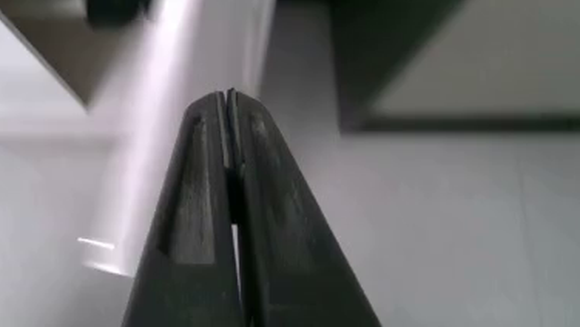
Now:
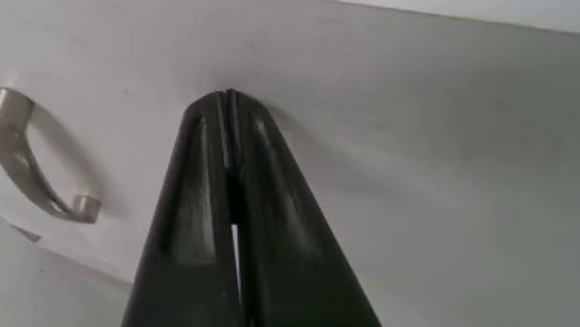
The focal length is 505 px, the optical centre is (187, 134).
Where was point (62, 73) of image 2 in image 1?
out of view
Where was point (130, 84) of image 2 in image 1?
out of view
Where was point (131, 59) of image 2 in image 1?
out of view
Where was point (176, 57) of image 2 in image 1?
out of view
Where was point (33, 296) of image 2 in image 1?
out of view
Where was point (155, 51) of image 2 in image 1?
out of view
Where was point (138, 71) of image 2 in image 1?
out of view
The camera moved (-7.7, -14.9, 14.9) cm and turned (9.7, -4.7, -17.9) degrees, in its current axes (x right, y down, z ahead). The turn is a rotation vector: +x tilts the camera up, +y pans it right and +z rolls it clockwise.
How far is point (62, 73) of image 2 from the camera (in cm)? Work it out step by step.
In image 1: out of view, so can't triangulate
Depth ≈ 15.1 cm
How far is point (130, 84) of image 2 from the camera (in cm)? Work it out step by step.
In image 1: out of view, so can't triangulate
Depth ≈ 14.6 cm
